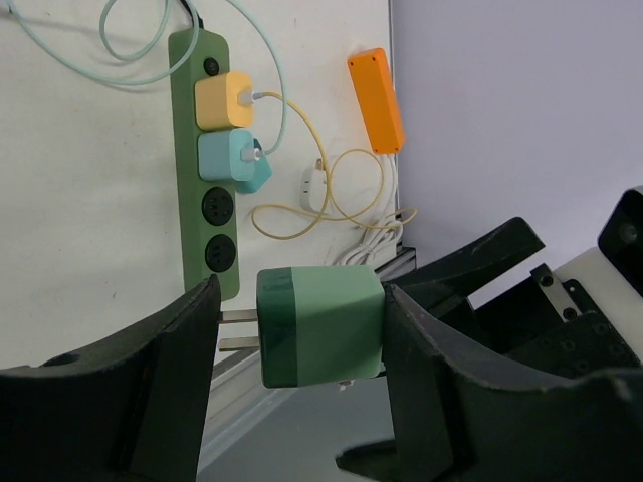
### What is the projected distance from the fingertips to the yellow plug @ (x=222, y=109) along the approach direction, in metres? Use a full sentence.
In the pointing direction, the distance still to close between the jaws and the yellow plug @ (x=222, y=109) is 0.20 metres.

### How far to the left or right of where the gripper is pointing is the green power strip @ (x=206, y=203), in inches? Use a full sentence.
The side offset from the fingertips to the green power strip @ (x=206, y=203) works out to 4 inches to the left.

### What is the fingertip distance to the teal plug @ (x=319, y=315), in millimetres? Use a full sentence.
Right now, the teal plug @ (x=319, y=315) is 18 millimetres from the gripper tips.

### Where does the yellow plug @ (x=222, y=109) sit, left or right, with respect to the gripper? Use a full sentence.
To line up with the yellow plug @ (x=222, y=109), the gripper must shift left.

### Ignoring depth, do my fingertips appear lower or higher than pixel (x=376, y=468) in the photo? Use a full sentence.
The fingertips are higher in the photo.

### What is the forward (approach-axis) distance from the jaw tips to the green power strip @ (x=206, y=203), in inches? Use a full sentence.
Projected onto the approach axis, the distance from the fingertips to the green power strip @ (x=206, y=203) comes to 7 inches.

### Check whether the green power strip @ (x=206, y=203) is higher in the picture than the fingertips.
Yes.

